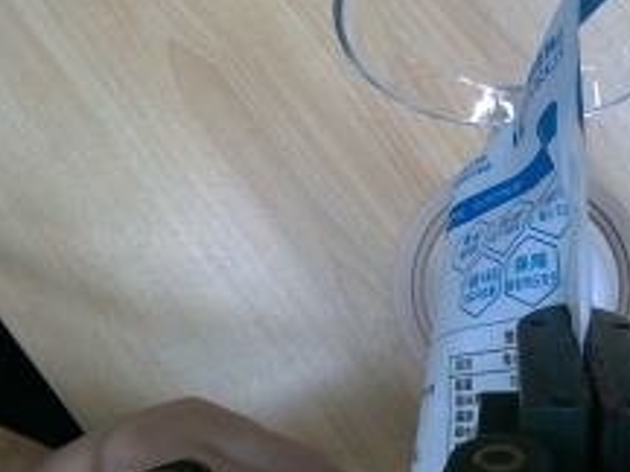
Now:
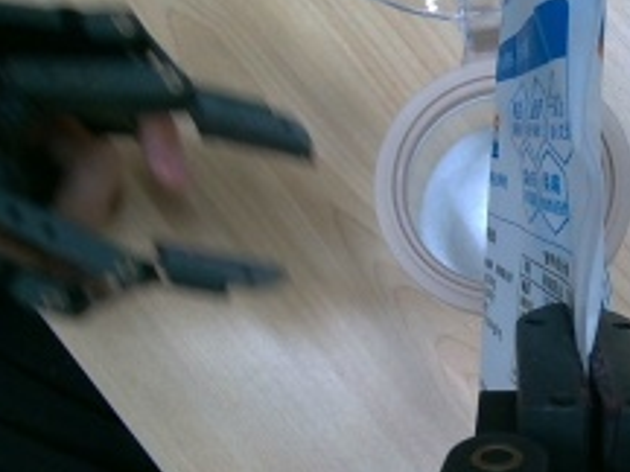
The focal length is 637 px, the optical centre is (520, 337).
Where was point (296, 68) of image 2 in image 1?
[301, 114]
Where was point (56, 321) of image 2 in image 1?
[39, 359]
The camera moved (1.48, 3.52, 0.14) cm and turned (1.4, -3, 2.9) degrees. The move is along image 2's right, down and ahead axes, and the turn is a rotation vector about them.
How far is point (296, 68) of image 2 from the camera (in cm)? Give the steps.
Match in image 1: (301, 114)
Lens distortion: small
Corrected for the turn = (301, 114) rotated by (-1.4, 3, -2.9) degrees = (329, 145)
Disparity in y = 145 - 68 = 77 px
Pixels from centre = 145 - 337 = -192 px
Depth = (focal length × move down - pixels from centre × move ahead) / disparity = (637 × 3.52 - (-192) × 0.14) / 77 = (2242.24 - (-26.88)) / 77 = 2269.12 / 77 = 29.5 cm
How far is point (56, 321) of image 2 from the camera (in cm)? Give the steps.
Match in image 1: (39, 359)
Lens distortion: too large to triangulate
Depth ≈ 29.7 cm
